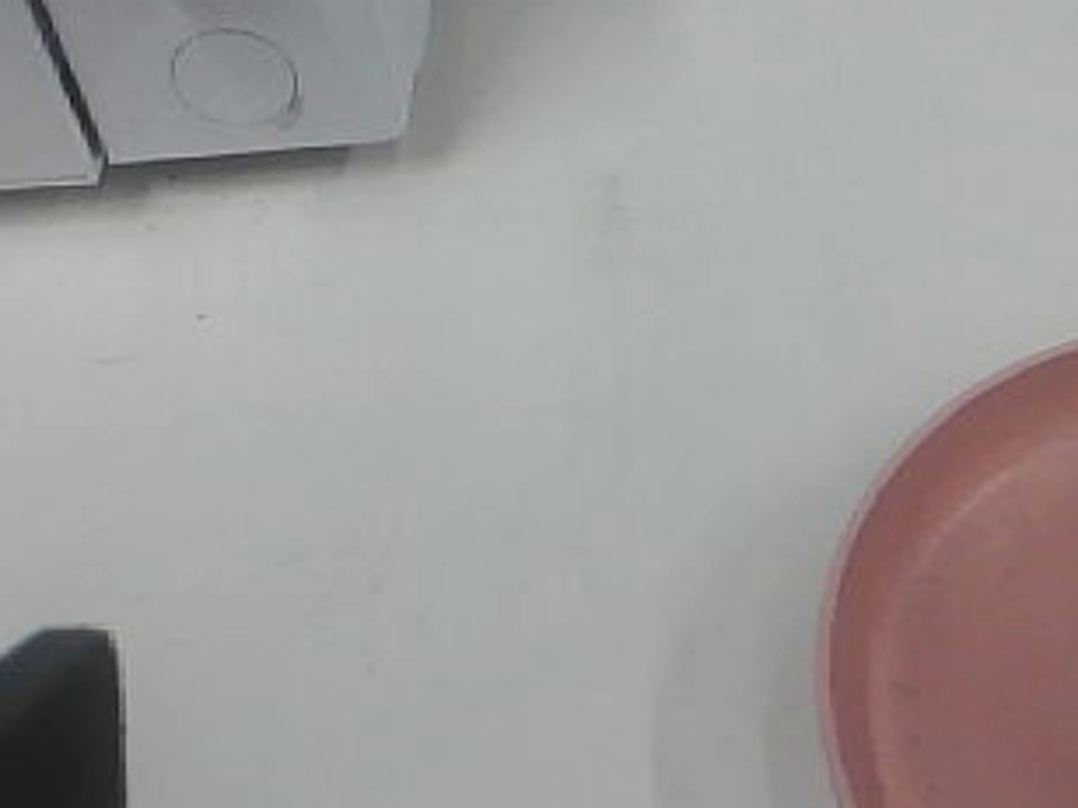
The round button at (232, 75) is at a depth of 20 inches.
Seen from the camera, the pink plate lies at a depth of 16 inches.
